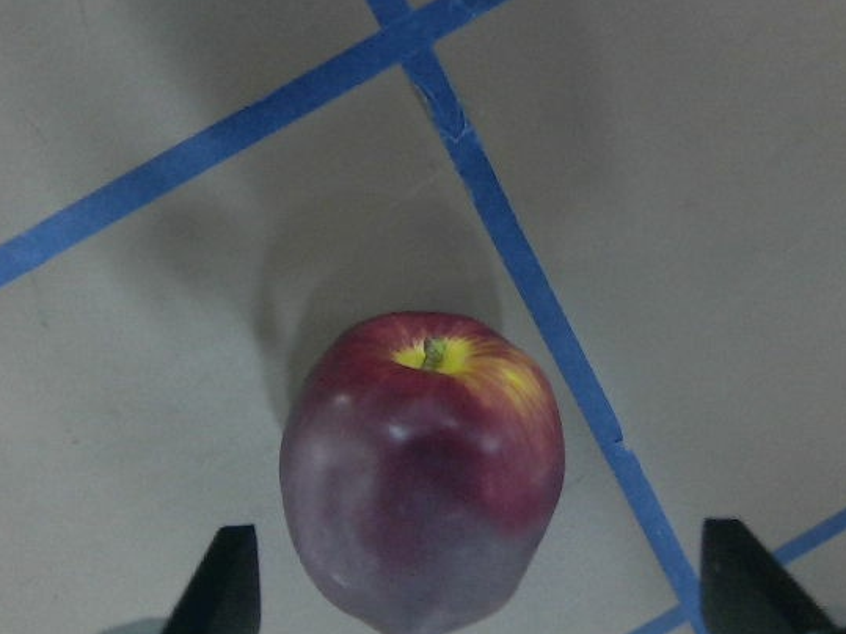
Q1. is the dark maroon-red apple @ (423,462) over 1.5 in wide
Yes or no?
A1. yes

